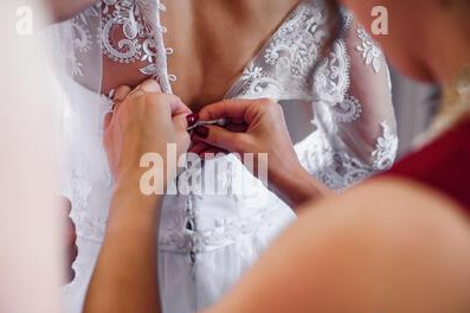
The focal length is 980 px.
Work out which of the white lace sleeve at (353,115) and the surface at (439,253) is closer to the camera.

The surface at (439,253)

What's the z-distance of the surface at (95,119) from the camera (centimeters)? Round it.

Around 123 centimeters

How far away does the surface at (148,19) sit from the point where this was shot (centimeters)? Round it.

Around 120 centimeters

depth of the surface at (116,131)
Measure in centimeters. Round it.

Around 123 centimeters

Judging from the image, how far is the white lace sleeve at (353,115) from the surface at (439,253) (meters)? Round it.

Around 0.36 meters

